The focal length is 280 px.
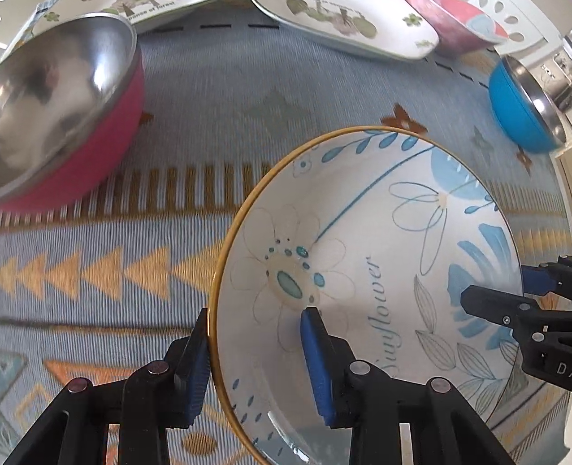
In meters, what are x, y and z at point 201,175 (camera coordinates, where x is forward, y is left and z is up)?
(0.156, 0.049, 0.034)

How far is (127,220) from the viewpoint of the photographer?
0.455 feet

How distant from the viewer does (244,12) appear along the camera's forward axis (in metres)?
0.216

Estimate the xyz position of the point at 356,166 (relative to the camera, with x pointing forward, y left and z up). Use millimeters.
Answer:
(156, -42, 39)

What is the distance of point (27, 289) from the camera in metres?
0.110

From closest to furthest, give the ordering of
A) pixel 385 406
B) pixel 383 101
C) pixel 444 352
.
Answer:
pixel 385 406
pixel 444 352
pixel 383 101

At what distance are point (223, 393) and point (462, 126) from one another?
1.034 feet

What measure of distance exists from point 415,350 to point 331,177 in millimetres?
122

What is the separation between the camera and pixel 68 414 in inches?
1.71

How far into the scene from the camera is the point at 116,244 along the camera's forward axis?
134 millimetres

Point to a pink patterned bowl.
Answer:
(448, 12)

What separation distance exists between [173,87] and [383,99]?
0.172 metres

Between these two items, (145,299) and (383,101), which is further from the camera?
(383,101)

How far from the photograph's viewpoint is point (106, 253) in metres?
0.131

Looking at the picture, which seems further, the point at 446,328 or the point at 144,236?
the point at 446,328

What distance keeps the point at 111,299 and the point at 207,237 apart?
0.064 metres

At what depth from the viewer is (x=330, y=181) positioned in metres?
0.153

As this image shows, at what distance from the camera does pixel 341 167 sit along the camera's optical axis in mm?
153
